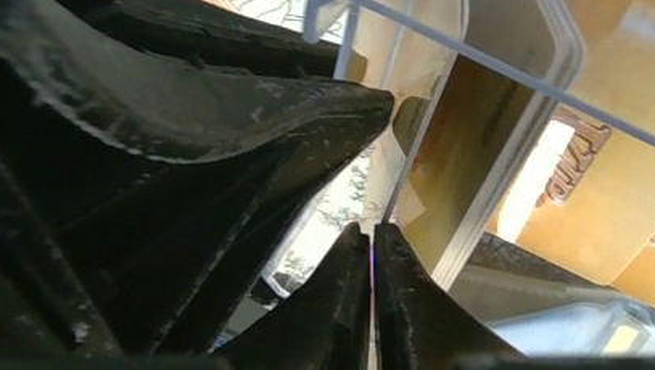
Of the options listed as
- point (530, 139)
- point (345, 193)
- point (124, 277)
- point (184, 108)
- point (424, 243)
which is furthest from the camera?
point (345, 193)

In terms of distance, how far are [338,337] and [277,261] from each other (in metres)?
0.20

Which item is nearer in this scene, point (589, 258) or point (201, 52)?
point (201, 52)

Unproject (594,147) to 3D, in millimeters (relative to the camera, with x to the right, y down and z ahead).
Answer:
(57, -8, 145)

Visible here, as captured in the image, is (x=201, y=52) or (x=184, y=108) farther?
(x=201, y=52)

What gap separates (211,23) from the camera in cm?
11.5

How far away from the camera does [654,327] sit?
0.633 feet

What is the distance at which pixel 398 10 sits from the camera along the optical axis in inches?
4.33

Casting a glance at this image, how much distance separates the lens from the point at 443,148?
154mm

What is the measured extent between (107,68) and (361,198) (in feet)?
0.58

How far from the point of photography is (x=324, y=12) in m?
0.11

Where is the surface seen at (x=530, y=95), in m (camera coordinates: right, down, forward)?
(0.038, -0.017, 0.126)

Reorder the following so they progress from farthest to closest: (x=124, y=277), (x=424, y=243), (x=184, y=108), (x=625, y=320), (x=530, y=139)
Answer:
1. (x=625, y=320)
2. (x=424, y=243)
3. (x=530, y=139)
4. (x=124, y=277)
5. (x=184, y=108)

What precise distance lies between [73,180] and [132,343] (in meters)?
0.04

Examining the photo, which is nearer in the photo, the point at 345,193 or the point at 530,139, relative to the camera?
the point at 530,139

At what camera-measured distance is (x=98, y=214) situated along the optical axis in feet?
0.32

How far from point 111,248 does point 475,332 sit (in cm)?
5.5

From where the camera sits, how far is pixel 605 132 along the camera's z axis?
0.14m

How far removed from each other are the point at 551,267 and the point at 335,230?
95 millimetres

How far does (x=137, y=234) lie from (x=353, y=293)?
34 millimetres

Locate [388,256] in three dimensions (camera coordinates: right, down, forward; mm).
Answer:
(11, 12, 122)

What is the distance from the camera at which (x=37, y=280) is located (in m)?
0.07

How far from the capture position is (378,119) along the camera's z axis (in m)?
0.15
